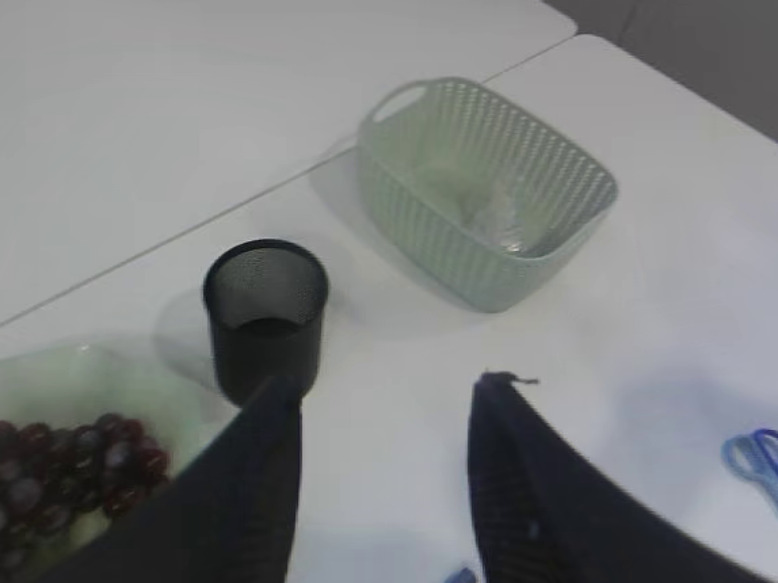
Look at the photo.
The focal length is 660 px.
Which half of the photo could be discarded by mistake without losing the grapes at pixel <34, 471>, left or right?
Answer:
right
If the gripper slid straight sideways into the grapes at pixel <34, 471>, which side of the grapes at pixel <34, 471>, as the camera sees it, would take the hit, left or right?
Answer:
right
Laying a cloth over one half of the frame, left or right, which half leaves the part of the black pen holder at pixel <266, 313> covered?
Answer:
left
